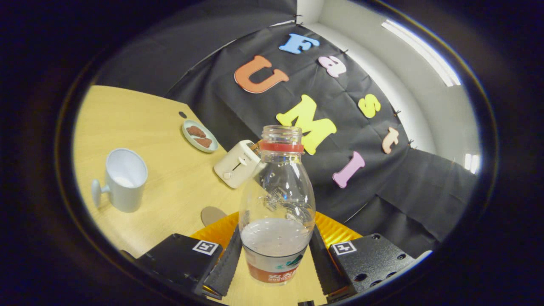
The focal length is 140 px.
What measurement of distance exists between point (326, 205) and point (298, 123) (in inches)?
26.62

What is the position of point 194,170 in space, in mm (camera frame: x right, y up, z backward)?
(-235, -41, -353)

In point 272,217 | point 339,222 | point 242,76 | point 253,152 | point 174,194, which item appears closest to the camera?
point 272,217

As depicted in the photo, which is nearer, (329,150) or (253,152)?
(253,152)

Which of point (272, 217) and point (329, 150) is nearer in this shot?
point (272, 217)

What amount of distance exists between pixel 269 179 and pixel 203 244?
6.9cm

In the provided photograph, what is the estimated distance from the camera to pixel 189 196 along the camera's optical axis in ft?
0.85

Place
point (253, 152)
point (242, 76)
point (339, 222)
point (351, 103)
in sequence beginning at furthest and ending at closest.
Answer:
1. point (339, 222)
2. point (351, 103)
3. point (242, 76)
4. point (253, 152)

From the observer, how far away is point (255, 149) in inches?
20.12

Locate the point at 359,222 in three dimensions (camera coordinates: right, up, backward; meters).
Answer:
(0.652, -0.574, -0.833)

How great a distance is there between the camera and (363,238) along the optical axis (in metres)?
0.07

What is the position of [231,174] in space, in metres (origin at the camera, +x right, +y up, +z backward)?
(-0.145, -0.062, -0.436)

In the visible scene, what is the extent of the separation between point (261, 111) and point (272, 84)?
0.22 meters

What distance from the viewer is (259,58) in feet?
2.32

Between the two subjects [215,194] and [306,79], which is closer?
[215,194]

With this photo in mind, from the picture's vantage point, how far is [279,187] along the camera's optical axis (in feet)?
0.29

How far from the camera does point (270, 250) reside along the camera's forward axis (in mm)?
82

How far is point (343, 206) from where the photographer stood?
0.92 metres

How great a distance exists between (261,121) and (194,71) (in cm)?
69.1

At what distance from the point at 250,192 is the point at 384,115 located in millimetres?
1297

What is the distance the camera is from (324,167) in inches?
33.55

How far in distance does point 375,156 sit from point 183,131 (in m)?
1.22

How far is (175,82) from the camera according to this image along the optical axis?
640 millimetres
